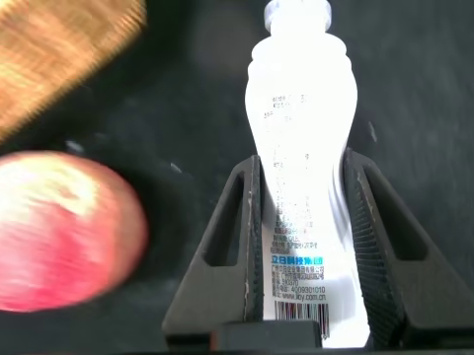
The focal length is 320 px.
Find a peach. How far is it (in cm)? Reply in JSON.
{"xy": [50, 232], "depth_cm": 11.4}
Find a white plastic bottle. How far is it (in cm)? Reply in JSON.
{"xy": [299, 148], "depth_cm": 10.8}
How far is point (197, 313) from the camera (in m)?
0.07
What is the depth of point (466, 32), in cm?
22.0
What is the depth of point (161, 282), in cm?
17.2
